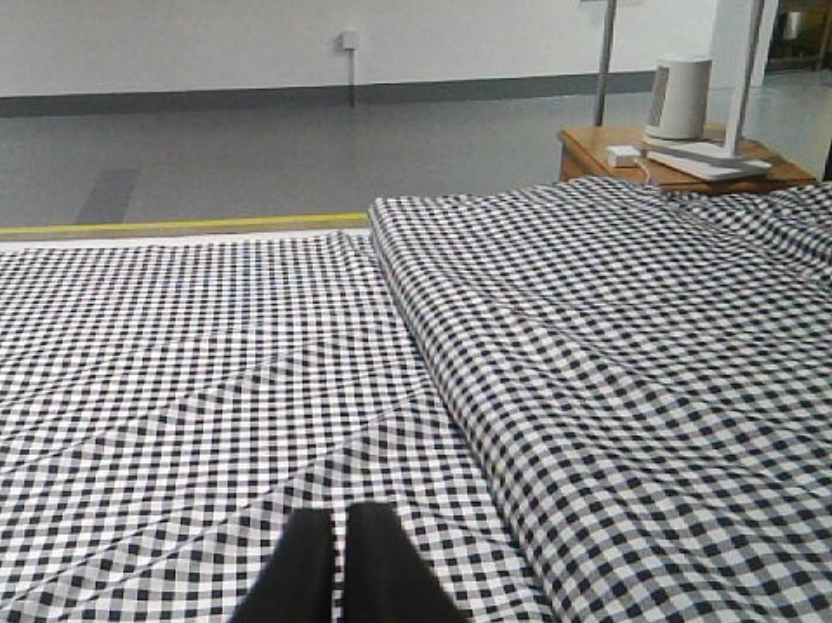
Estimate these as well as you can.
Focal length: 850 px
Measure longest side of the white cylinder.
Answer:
18 centimetres
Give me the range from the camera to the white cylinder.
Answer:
191 centimetres
